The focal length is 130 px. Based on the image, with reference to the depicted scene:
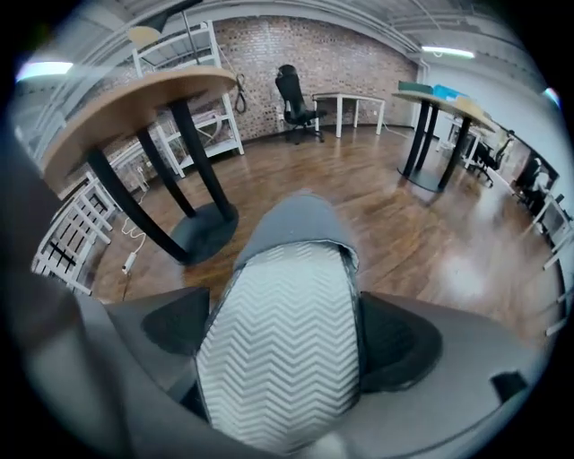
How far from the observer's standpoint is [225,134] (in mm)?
2000

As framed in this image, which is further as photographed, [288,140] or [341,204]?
[288,140]

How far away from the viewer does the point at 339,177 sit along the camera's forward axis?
104.4cm

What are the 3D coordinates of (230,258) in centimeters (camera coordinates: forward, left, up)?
(67.1, 28.1, -17.2)

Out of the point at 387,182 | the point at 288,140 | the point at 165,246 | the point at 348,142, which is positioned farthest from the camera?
the point at 288,140

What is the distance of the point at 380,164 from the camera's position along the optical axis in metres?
1.142

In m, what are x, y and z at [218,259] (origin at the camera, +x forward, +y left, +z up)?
(0.676, 0.351, -0.182)

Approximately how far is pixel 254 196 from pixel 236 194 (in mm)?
188

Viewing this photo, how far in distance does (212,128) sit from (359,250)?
8.662 ft

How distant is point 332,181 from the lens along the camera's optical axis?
3.308 ft

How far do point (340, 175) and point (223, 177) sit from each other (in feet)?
3.860

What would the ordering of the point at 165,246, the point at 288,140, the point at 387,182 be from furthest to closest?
the point at 288,140 → the point at 387,182 → the point at 165,246

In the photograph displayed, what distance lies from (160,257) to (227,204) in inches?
23.95

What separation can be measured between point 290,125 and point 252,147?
0.973 metres

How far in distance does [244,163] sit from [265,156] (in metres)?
0.287

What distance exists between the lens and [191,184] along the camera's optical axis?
1458 mm

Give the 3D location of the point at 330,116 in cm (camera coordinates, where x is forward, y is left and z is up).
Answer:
(230.5, -98.1, 228.7)

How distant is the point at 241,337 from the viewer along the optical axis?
63 millimetres

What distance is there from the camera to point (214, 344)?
60 mm

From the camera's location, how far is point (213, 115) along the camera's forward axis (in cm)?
137.1

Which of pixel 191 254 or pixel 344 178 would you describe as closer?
pixel 191 254

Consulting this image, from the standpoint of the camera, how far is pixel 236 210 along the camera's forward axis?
36.77 inches

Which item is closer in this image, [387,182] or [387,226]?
[387,226]
